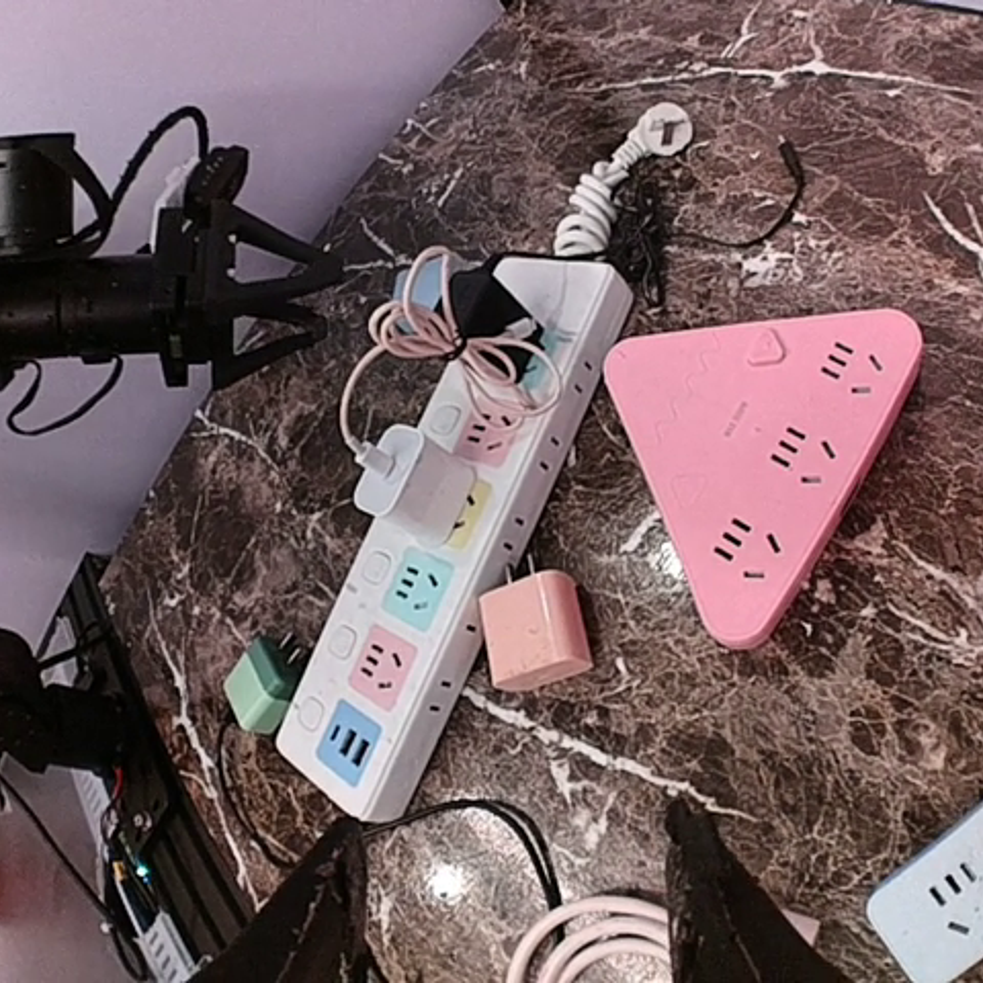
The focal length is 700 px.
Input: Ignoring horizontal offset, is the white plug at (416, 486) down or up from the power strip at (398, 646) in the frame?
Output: up
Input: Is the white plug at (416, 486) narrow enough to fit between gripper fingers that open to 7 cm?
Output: Yes
